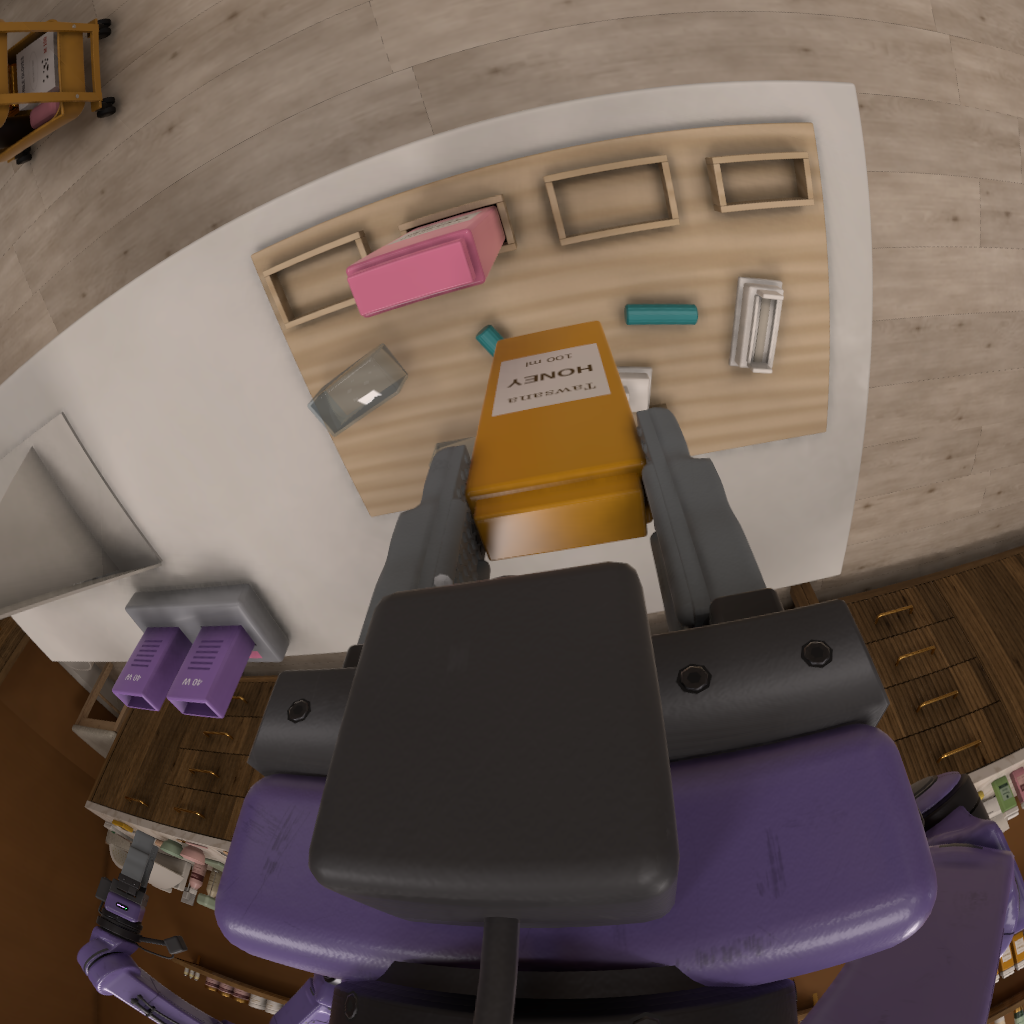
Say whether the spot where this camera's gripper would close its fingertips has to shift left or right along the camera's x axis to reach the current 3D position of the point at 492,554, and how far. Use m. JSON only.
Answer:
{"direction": "left", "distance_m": 0.019}

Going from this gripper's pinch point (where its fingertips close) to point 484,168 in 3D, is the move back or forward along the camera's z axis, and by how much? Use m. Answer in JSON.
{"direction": "forward", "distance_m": 0.093}

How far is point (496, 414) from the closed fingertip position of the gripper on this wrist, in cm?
3.1

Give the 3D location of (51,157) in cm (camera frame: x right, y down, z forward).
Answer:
(-127.0, -97.7, 79.3)

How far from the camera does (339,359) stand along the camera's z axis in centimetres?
32.6

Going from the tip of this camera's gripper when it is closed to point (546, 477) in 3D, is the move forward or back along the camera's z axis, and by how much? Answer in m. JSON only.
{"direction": "back", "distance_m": 0.021}

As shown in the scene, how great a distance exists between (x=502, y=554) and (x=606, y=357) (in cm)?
9.3

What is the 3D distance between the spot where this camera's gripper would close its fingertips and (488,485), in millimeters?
28

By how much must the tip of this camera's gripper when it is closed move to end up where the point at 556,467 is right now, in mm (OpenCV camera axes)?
(-2, 2, -19)

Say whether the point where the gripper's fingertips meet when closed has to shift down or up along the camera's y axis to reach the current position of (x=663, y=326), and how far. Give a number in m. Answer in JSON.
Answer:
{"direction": "up", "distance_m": 0.102}

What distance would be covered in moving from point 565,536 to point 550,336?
121mm

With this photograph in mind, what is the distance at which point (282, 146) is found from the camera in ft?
2.883

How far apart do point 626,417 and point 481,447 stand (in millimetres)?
44

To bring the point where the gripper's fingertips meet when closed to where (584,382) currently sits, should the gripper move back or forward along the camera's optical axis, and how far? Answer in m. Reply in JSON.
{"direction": "forward", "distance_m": 0.019}

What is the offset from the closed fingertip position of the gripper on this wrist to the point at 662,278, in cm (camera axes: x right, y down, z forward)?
(7.6, -12.6, 12.7)

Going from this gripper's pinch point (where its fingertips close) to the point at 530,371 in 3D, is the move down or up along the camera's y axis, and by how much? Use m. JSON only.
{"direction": "up", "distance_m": 0.040}

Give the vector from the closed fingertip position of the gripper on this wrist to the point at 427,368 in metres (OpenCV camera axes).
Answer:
(-0.069, -0.079, 0.172)

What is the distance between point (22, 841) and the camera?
132.3 cm

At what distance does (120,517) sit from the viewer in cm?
43.1

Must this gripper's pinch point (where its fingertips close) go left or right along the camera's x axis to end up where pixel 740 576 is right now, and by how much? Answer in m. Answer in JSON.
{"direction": "right", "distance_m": 0.027}
